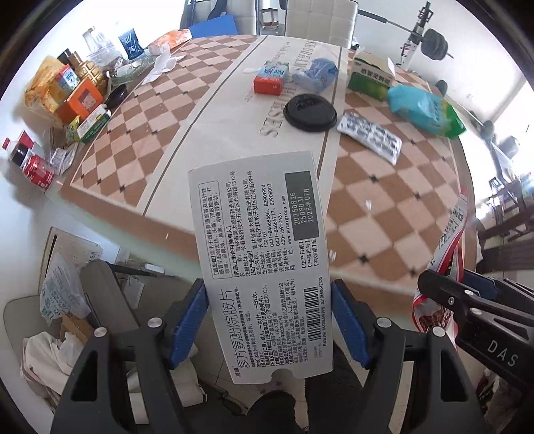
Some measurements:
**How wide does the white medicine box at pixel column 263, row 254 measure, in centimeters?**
7.0 cm

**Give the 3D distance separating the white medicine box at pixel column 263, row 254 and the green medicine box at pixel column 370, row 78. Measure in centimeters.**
39.7 cm

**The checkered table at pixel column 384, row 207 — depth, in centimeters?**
25.3 cm

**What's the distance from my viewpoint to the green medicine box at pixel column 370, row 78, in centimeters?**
27.8 cm

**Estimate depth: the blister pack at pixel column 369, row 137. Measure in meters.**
0.280 m

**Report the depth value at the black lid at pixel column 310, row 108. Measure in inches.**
11.4 in

